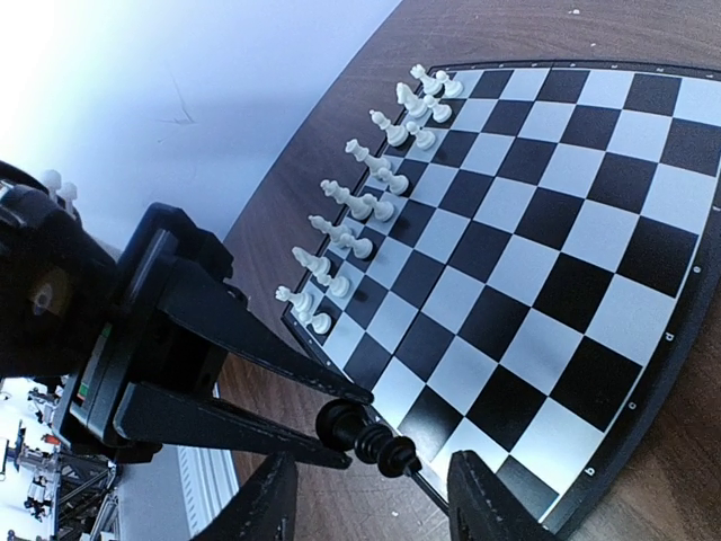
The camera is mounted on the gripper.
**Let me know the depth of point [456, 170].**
The distance from the camera to point [456, 170] is 24.9 centimeters.

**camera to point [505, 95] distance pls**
Point [505, 95] sits 24.3 centimeters from the camera.

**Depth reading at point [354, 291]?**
Measured from the camera, point [354, 291] is 27.8 centimeters away.

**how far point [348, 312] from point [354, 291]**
The direct distance between point [348, 312] and point [354, 291] works out to 1.6 centimeters.

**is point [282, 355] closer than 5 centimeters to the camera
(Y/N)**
N

